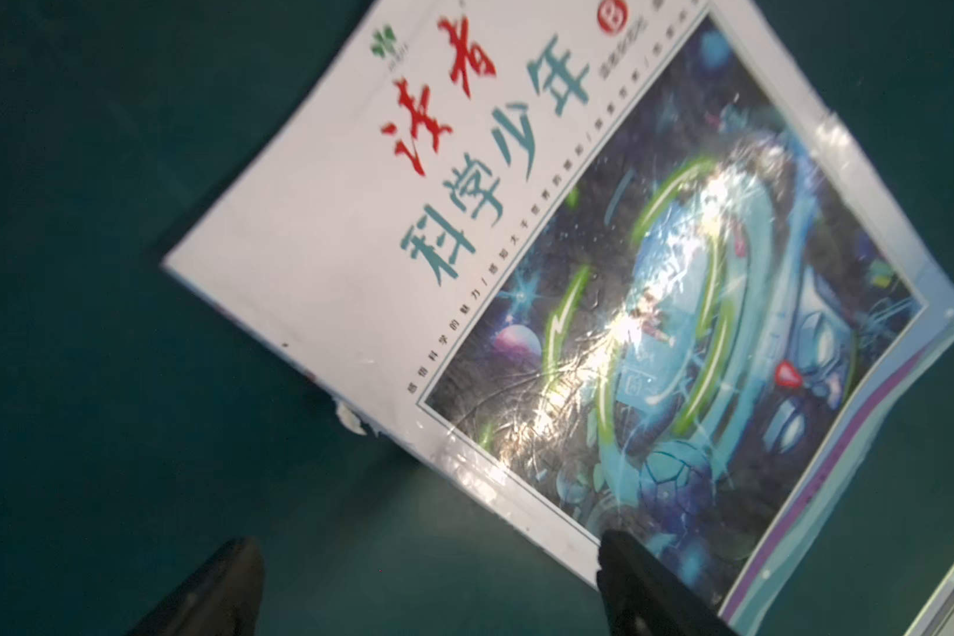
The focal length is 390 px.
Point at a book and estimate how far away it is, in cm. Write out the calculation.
Position in the image: (564, 234)
Opposite edges: (439, 471), (770, 30)
Span in pixels = sqrt((770 - 439)**2 + (471 - 30)**2) = 551 px
Real span ~ 19.5 cm
Depth = focal length * real span / span in pixels = 390 * 19.5 / 551 = 13.8 cm
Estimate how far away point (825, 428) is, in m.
0.169
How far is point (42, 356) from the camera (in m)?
0.111
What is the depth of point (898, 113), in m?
0.163
